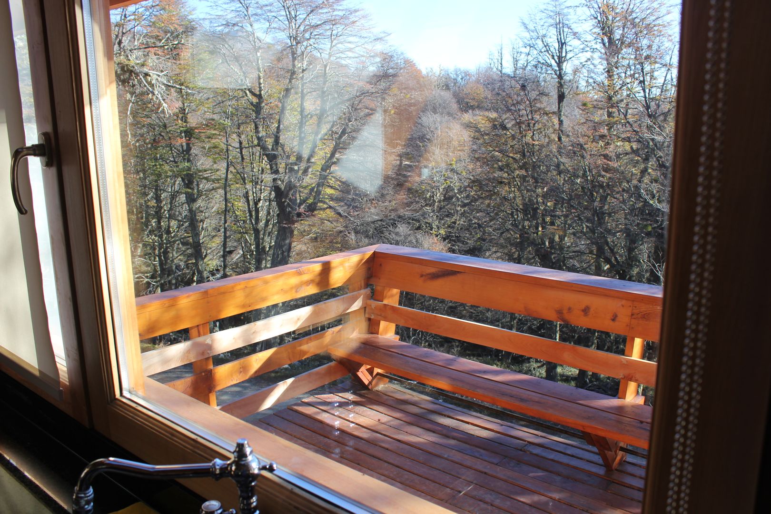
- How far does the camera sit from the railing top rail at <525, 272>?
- Approximately 3.9m.
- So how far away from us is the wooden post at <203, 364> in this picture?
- Approximately 4.1m.
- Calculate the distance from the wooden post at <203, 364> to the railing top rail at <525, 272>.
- Approximately 2.0m.
